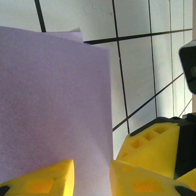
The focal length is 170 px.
Input: Give the distance from the end effector fingertips to the sheet at (41, 100). Report lengths in cm. Answer in JSON.
Output: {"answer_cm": 6.2}
